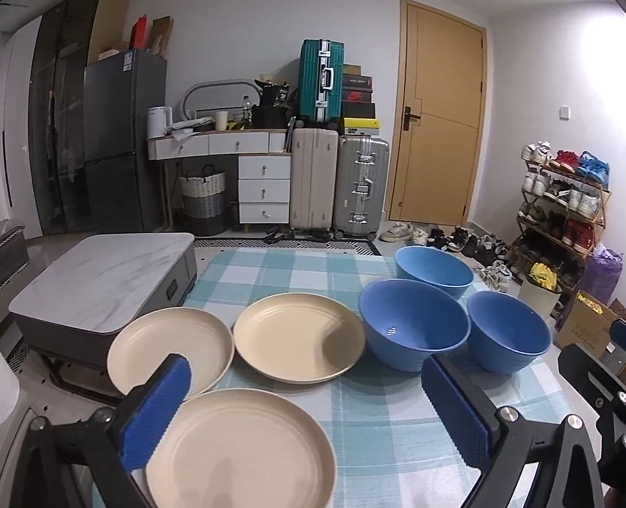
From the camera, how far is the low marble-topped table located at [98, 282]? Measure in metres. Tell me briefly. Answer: Depth: 0.634 m.
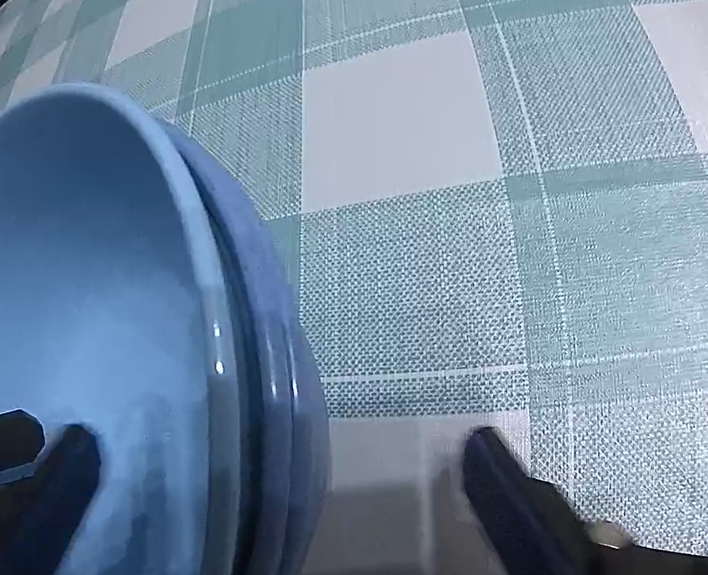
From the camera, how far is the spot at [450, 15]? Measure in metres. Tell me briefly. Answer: Depth: 0.193 m.
